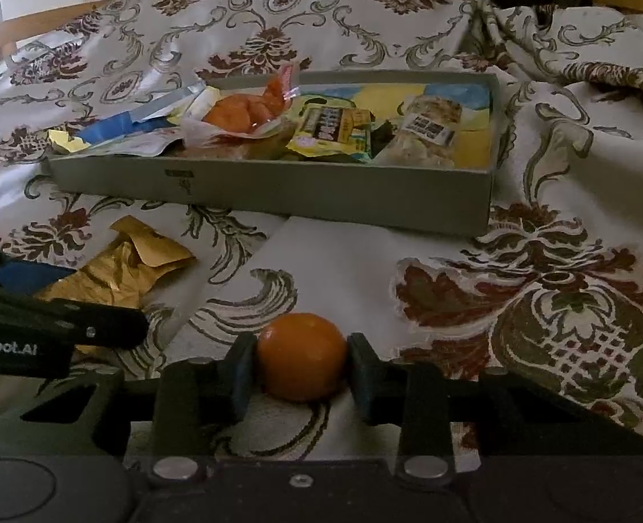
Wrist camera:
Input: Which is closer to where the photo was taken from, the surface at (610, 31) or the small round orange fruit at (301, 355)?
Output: The small round orange fruit at (301, 355).
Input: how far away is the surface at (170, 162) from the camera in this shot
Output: Approximately 25.6 cm.
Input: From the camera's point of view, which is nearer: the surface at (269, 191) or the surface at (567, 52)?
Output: The surface at (269, 191).
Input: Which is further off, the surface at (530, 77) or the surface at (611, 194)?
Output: The surface at (530, 77).
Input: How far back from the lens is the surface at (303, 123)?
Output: Approximately 28.1 cm.
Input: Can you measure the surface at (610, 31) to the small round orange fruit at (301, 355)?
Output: Approximately 48.2 cm.
